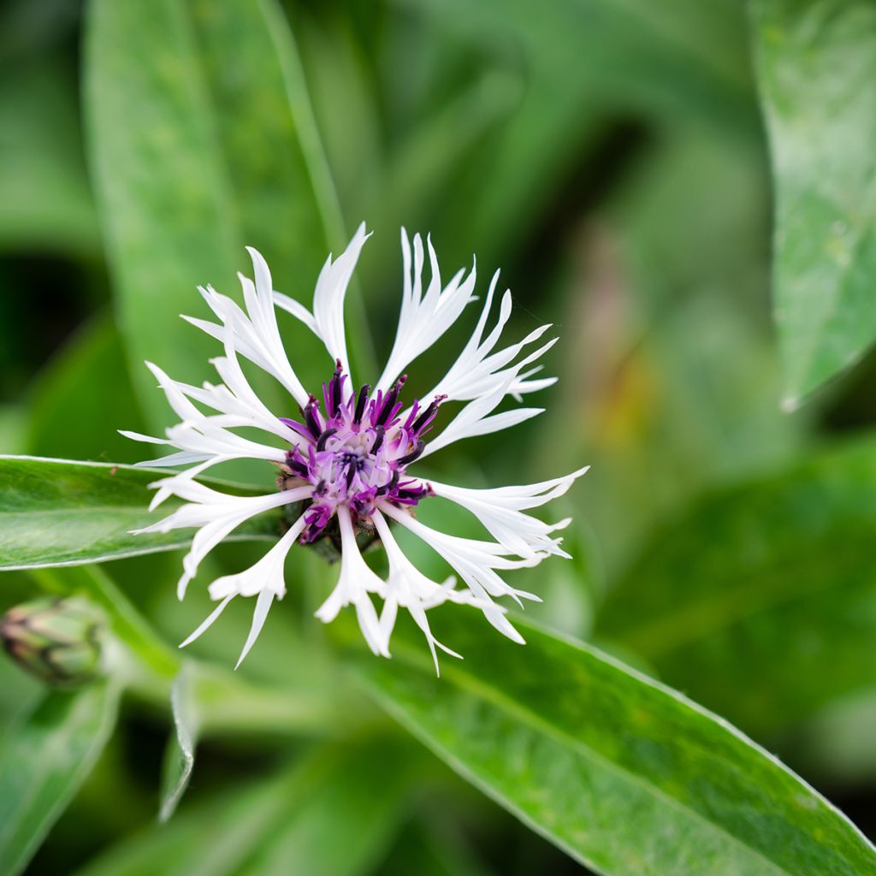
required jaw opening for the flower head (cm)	5
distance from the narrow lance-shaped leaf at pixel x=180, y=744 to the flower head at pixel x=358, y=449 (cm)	4
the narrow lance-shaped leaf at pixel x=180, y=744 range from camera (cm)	16
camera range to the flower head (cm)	18
